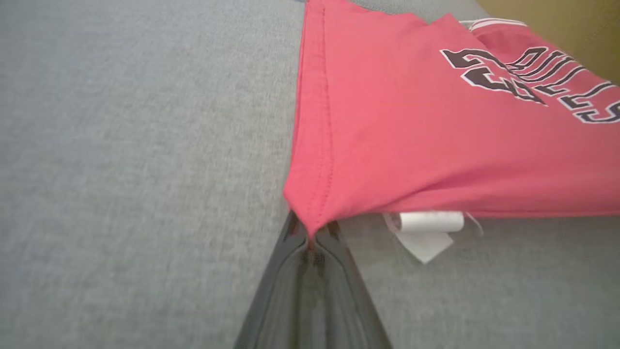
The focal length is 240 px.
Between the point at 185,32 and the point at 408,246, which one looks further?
the point at 185,32

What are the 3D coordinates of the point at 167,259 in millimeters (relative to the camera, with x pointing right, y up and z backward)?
(-53, -28, -87)

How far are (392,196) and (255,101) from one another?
92mm

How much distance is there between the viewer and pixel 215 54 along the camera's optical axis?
0.513 ft

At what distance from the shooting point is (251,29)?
18.5cm

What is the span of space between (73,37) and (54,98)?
0.218 feet

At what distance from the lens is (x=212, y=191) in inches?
4.06

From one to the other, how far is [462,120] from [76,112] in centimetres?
21.6

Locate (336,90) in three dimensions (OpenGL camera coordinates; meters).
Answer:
(0.017, 0.060, -0.150)

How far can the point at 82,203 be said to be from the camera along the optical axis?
90mm

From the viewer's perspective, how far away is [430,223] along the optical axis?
0.10 metres

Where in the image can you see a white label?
[426,232]

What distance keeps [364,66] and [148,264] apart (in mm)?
177

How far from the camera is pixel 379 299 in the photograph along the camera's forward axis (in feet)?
0.31

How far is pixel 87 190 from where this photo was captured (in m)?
0.09

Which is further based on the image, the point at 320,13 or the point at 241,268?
the point at 320,13

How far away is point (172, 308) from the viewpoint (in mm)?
80

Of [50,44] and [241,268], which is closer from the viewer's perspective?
[241,268]
